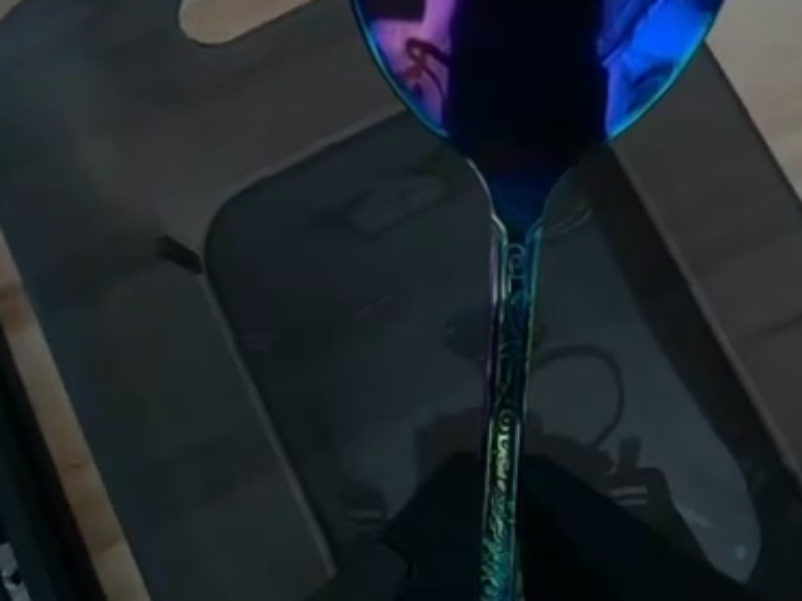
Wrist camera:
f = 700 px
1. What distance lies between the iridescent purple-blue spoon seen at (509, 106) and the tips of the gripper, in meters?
0.057m.
